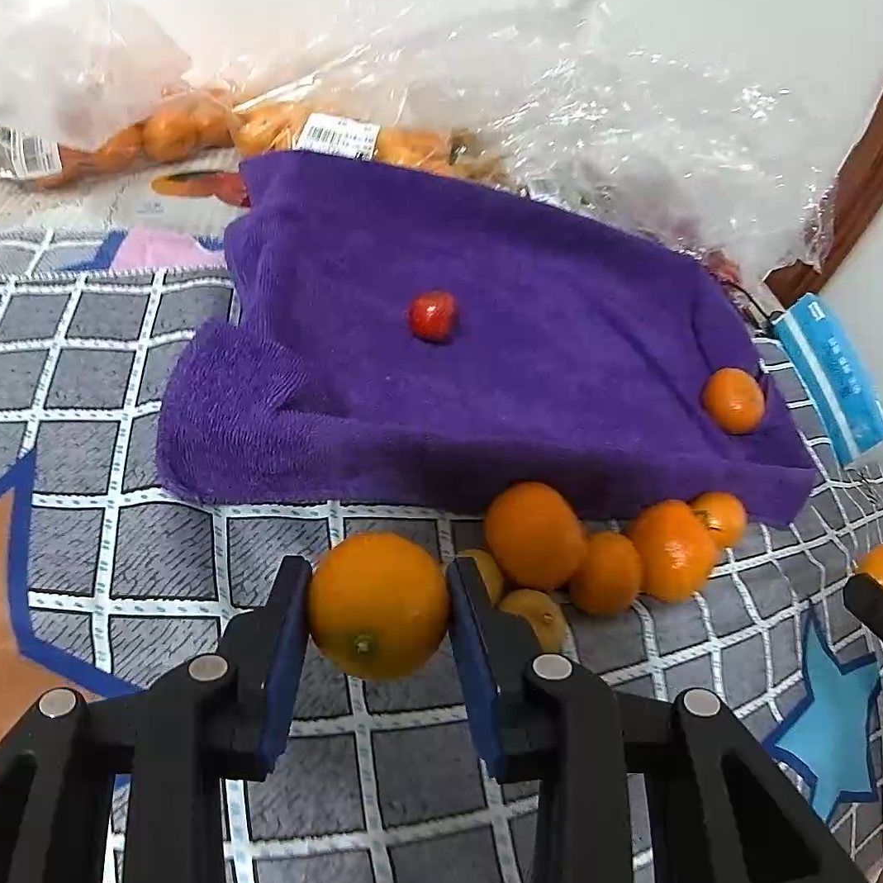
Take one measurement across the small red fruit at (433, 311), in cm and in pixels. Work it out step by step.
Actual span ≈ 2.4 cm
Edge pixels: (433, 291), (433, 343)
Span in pixels = 343 - 291 = 52 px
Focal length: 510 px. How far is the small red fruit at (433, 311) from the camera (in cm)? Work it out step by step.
Depth = focal length × actual span / span in pixels = 510 × 2.4 / 52 = 23.5 cm
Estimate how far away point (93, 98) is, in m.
0.193
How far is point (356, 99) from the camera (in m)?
0.304
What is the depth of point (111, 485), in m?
0.165
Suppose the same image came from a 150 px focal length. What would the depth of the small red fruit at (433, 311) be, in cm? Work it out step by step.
Depth = focal length × actual span / span in pixels = 150 × 2.4 / 52 = 6.9 cm
